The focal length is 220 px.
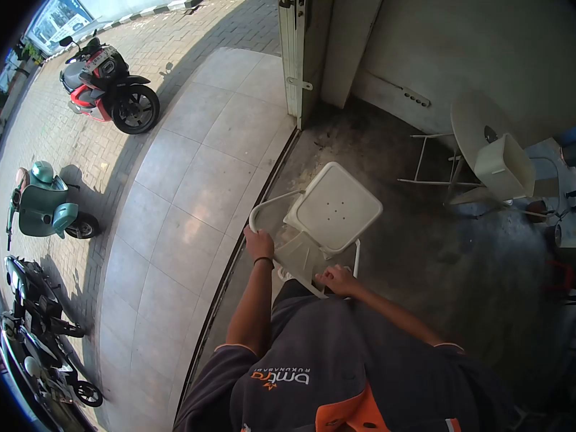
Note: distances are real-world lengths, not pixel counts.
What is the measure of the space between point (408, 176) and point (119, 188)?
8.207 feet

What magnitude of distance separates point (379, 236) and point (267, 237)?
1164 mm

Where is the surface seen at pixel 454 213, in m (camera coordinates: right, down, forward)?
(1.280, -0.029, 1.372)

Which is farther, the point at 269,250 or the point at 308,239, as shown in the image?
the point at 308,239

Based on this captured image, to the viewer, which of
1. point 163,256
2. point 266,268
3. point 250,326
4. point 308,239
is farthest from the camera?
point 163,256

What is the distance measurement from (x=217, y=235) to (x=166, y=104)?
1.374 m

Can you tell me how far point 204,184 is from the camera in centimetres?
152.3

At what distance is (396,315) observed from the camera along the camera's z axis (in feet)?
1.287

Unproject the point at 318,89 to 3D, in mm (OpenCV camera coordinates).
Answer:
(193, -861, 1332)

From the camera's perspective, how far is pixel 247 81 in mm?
1574

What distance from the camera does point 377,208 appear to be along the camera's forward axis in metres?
1.007

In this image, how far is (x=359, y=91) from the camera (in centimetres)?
141.5

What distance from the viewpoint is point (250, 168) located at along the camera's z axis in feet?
4.918

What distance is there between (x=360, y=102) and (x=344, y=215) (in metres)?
1.013

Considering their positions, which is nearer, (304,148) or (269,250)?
(269,250)

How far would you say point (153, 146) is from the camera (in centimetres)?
158.6

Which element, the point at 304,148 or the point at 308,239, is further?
the point at 304,148

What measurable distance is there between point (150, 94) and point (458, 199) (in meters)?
2.626

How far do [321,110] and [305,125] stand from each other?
6.82 inches

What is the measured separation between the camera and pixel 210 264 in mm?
1469

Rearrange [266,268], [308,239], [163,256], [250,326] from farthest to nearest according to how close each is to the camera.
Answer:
1. [163,256]
2. [308,239]
3. [266,268]
4. [250,326]

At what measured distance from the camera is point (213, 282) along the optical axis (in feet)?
4.699

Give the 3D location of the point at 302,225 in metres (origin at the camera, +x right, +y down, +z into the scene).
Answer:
(0.064, 0.043, 1.015)
